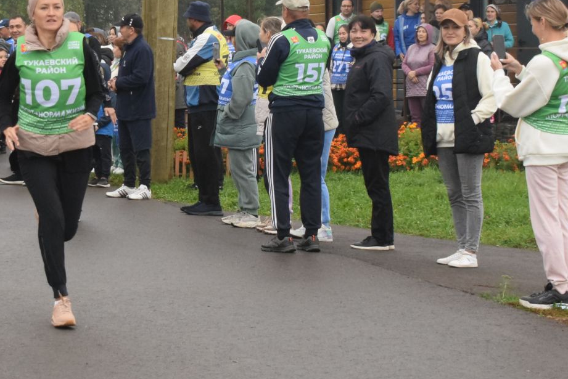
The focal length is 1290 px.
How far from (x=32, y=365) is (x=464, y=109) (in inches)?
171

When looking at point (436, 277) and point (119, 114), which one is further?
point (119, 114)

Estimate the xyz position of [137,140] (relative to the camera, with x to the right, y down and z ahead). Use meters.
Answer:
(-1.61, -0.54, 14.14)

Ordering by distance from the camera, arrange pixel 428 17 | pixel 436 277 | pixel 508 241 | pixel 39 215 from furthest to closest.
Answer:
pixel 428 17 > pixel 508 241 > pixel 436 277 > pixel 39 215

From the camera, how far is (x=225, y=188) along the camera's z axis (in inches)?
580

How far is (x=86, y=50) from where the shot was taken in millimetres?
7807

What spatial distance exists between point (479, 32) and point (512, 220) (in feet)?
15.6

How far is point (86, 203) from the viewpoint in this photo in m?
13.5

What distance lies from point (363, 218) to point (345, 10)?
23.5ft

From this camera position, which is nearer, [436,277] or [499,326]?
[499,326]

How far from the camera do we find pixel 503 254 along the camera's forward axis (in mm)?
10731

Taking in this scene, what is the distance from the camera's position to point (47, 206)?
7.58 metres

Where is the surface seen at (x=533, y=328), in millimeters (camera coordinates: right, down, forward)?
(1442, 807, 7691)

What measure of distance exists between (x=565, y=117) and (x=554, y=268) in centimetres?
95

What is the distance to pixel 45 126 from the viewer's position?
7.61m

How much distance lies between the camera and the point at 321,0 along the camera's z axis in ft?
98.1

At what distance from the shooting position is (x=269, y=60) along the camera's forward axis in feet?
33.2

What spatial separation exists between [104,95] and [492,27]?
12.7 metres

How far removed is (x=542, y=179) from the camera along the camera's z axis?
326 inches

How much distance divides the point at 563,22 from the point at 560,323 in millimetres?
1861

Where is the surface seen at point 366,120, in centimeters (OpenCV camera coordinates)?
(67, -56, 1053)

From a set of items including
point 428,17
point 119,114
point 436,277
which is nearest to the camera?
point 436,277

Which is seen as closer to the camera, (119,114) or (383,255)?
(383,255)
